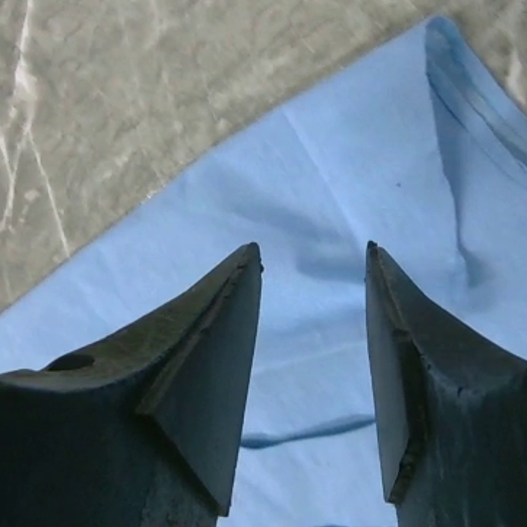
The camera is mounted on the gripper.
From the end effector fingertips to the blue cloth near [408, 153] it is 3.2 in.
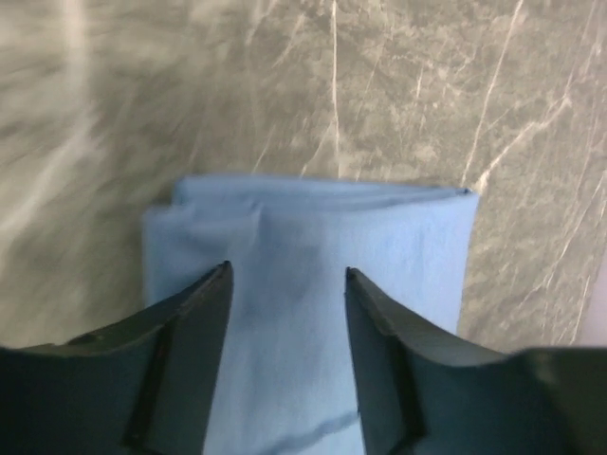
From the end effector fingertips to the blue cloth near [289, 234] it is 1.0 in.
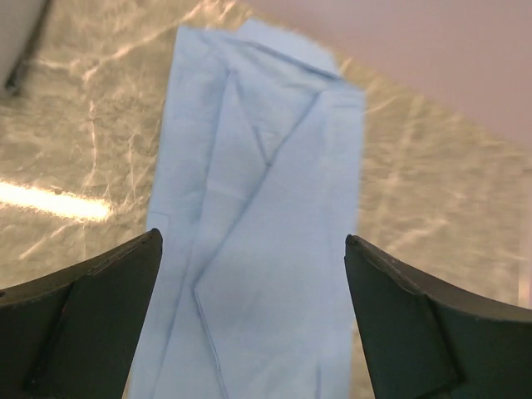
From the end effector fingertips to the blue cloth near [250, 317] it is 9.4 in.
